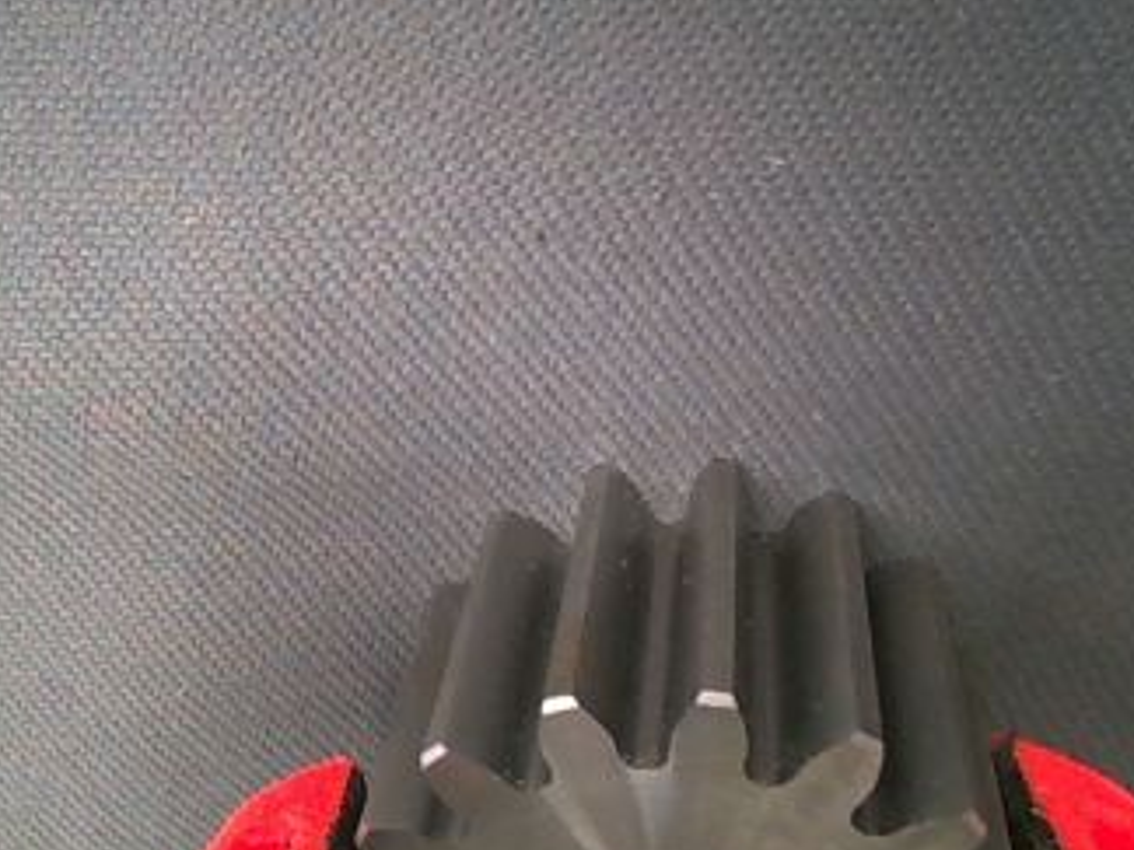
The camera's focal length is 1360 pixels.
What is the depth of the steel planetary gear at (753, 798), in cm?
8.0
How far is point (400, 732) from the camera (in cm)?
8.9
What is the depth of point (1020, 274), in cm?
8.5
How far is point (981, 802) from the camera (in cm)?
7.6
